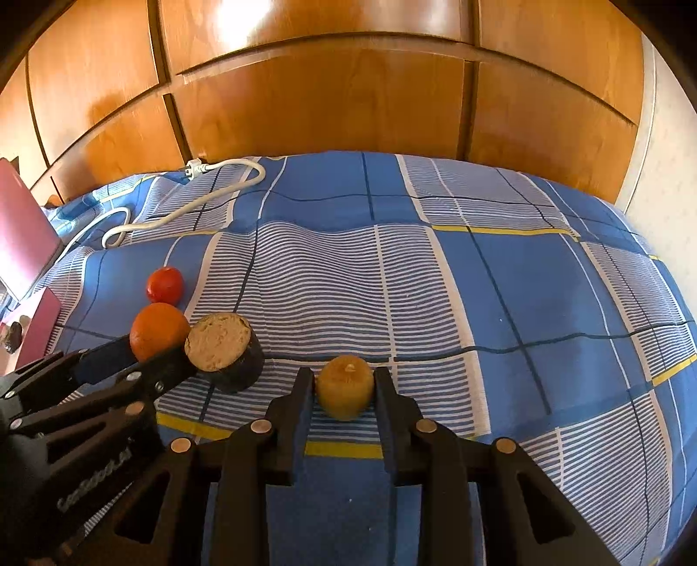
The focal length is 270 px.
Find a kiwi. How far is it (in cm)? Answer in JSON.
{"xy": [344, 384], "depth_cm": 10.4}
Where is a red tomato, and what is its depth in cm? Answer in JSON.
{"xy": [165, 284], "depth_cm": 15.0}
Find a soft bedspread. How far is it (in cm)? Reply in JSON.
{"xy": [512, 303], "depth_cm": 14.3}
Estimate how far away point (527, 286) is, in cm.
14.9
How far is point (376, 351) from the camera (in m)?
0.131
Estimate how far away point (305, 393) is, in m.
0.097
